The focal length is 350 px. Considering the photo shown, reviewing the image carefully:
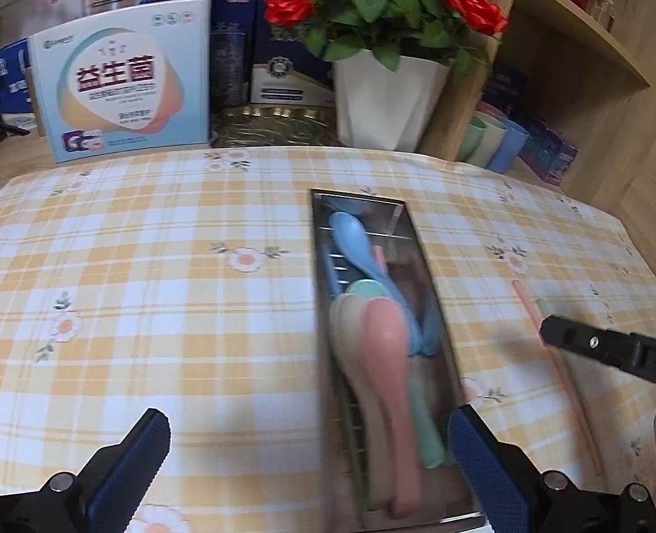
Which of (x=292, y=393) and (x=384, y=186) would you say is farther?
(x=384, y=186)

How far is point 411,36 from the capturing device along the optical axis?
319mm

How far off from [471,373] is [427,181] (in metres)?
0.282

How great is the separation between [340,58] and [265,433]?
0.388 m

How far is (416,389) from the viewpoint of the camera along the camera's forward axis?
0.215 m

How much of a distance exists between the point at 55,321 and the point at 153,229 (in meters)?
0.129

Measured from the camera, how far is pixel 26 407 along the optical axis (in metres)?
0.161

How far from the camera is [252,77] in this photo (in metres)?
0.592

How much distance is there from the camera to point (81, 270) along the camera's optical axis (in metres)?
0.255

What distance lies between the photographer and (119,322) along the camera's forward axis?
228 mm

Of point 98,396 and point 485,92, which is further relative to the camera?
point 485,92

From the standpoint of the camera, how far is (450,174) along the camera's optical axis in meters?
0.470

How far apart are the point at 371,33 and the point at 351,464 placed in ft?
1.414

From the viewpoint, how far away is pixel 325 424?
0.189 meters

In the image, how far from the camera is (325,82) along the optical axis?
62.8 cm

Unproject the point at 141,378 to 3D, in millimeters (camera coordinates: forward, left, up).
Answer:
(202, 128, -74)

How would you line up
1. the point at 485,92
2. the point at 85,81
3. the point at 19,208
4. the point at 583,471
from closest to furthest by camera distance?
the point at 583,471
the point at 19,208
the point at 85,81
the point at 485,92

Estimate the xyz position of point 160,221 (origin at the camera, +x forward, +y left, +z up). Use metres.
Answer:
(0.315, 0.165, 0.049)

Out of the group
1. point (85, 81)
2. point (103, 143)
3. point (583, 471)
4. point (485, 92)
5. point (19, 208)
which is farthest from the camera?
point (485, 92)

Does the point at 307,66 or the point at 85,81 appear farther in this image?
the point at 307,66

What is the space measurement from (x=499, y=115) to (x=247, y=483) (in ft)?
2.405

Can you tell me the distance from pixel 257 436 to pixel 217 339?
0.255 feet

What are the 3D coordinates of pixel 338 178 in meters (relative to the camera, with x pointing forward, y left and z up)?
(0.418, -0.014, 0.109)
